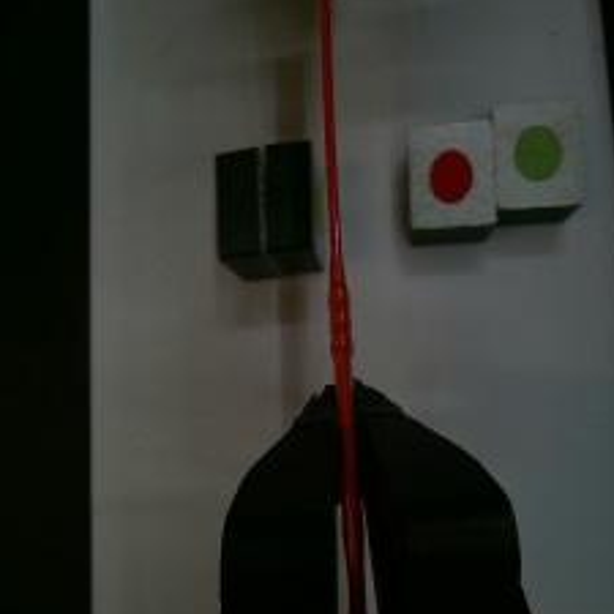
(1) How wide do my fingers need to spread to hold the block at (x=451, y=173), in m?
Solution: Looks like 0.037 metres.
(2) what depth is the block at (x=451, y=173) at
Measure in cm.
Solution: Roughly 19.5 centimetres.
